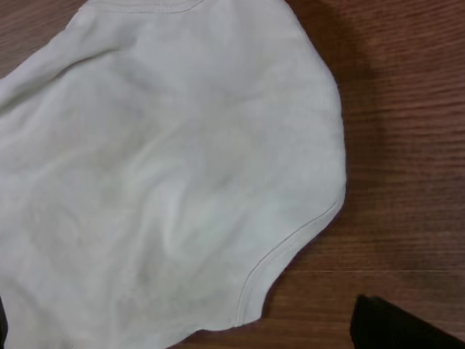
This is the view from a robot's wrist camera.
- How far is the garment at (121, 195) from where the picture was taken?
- 220 mm
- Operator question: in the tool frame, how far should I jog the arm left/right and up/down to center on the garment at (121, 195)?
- left: 40 mm / down: 29 mm
